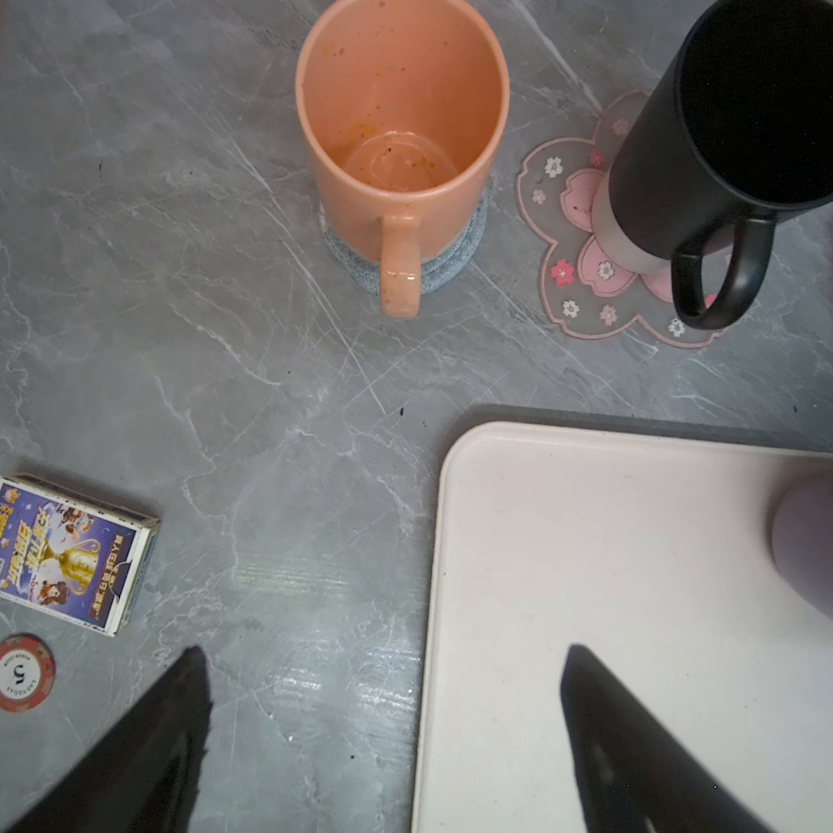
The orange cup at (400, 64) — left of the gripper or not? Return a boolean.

False

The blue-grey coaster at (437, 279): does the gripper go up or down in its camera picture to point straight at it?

Up

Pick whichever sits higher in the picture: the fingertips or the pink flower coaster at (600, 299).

The pink flower coaster at (600, 299)

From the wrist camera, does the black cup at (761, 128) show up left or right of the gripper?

Right

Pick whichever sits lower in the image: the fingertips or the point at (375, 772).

The point at (375, 772)

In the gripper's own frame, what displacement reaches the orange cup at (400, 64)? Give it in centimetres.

Right: 1.1 cm; up: 12.7 cm; forward: 22.1 cm

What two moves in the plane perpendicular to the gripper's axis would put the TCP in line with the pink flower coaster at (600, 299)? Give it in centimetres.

Right: 13.5 cm; up: 1.5 cm

